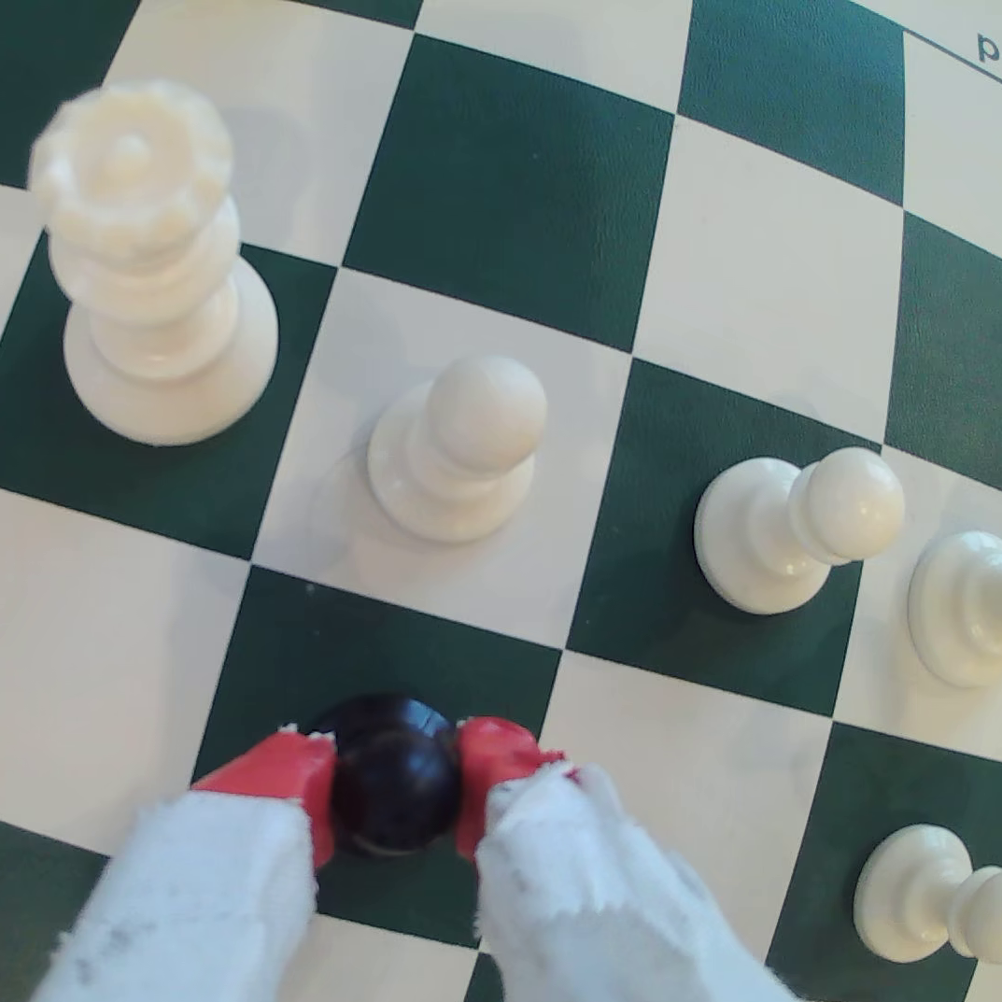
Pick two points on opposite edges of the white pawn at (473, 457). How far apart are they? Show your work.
Real size ≈ 1.8 cm
Edges: (408, 391), (519, 503)
Size in pixels = sqrt((519 - 408)^2 + (503 - 391)^2) = 158 px
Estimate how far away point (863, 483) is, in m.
0.106
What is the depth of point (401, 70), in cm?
14.1
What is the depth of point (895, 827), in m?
0.131
